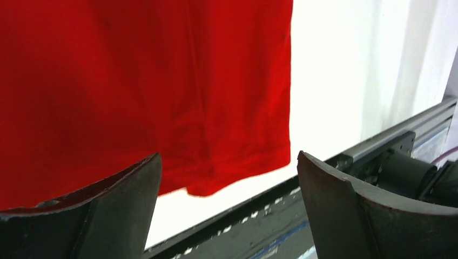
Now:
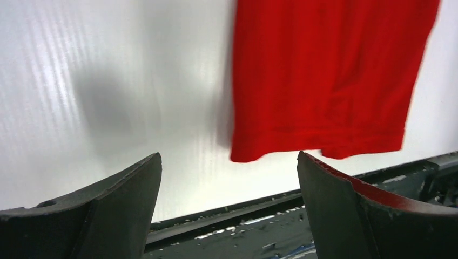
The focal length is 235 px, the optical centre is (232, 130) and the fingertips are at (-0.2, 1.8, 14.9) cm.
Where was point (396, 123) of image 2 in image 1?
[278, 135]
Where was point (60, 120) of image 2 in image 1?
out of view
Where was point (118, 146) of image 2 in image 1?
out of view
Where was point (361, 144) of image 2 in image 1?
[237, 169]
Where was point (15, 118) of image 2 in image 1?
out of view
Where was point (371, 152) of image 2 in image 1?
[253, 175]
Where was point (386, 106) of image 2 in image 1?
[260, 119]
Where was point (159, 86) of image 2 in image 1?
out of view
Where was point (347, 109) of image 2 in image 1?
[199, 138]
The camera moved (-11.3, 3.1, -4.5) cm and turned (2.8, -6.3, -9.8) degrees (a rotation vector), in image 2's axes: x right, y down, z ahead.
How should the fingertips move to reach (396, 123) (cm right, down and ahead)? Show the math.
In image 1: (278, 135)
Lens distortion: small
With the camera's turn undone = (278, 135) rotated by (-2.8, 6.3, 9.8) degrees = (303, 157)
Disparity in x = 303 - 396 = -93 px
Pixels from centre = 303 - 232 = 71 px
Depth = (focal length · move right - pixels from centre · move ahead) / disparity = (235 · (-11.3) - 71 · (-4.5)) / (-93) = (-2655.5 - (-319.5)) / (-93) = -2336 / (-93) = 25.1 cm
Right of the camera ≈ 17.7 cm
Down from the camera ≈ -0.8 cm
Offset = (right, down, depth) - fingertips = (17.7, -0.8, 25.1) - (-0.2, 1.8, 14.9) = (17.9, -2.6, 10.2) cm
Between the fingers? no
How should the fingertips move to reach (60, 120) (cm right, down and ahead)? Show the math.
In image 1: out of view, so can't triangulate
Depth ≈ 13.8 cm
Right of the camera ≈ -10.3 cm
Down from the camera ≈ -0.6 cm
Offset = (right, down, depth) - fingertips = (-10.3, -0.6, 13.8) - (-0.2, 1.8, 14.9) = (-10.1, -2.4, -1.1) cm
Between the fingers? no
